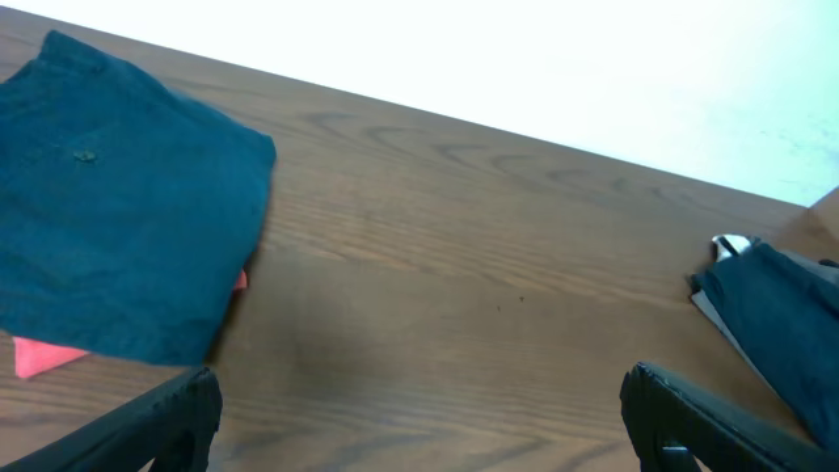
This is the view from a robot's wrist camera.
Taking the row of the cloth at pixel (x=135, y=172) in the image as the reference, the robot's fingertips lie below it.
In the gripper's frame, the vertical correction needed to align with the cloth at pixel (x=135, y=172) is 39 mm down.
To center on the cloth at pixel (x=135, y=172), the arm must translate left.
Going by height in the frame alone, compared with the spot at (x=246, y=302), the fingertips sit lower.
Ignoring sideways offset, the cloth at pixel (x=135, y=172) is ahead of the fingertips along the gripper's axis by 284 mm.
